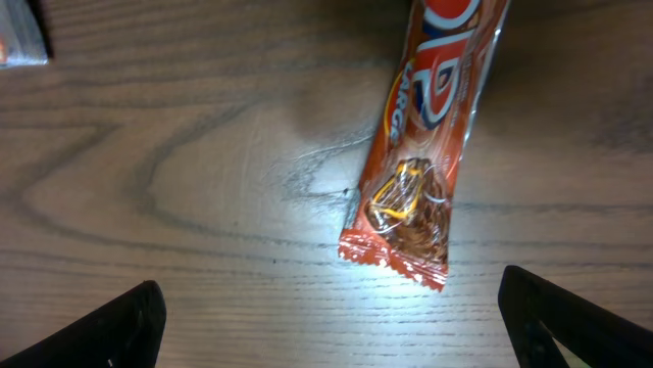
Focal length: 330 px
Depth reading at the surface at 488,70?
1: 28.7 centimeters 2: 19.6 centimeters 3: 9.1 centimeters 4: 13.4 centimeters

4

Which object, the surface at 482,143 or the surface at 103,113, has more distance to the camera?
1: the surface at 103,113 2: the surface at 482,143

1

how far between the surface at 57,176 and the surface at 500,180
1: 66.5 centimeters 2: 14.9 centimeters 3: 24.5 centimeters 4: 40.4 centimeters

3

